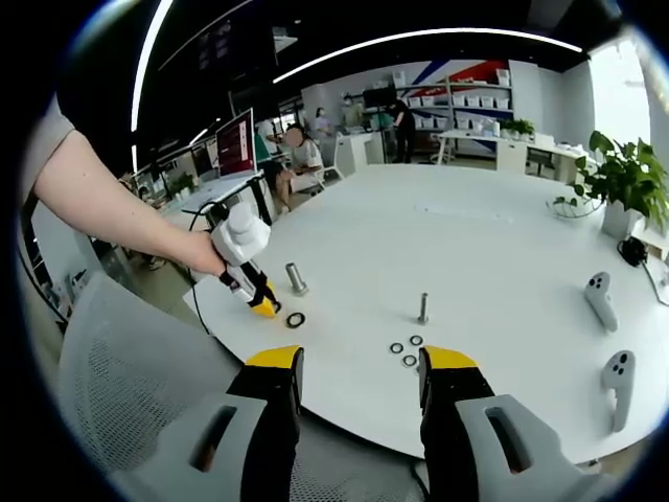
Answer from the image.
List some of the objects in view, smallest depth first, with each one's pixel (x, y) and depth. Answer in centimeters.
- black rubber ring: [409, 361]; 26.3 cm
- white desk: [474, 263]; 39.6 cm
- metal bolt: [299, 288]; 40.5 cm
- computer monitor: [235, 138]; 68.9 cm
- white desk: [511, 155]; 208.2 cm
- white storage bin: [502, 104]; 337.2 cm
- white storage bin: [486, 101]; 359.7 cm
- white storage bin: [474, 100]; 377.3 cm
- white storage bin: [459, 100]; 399.3 cm

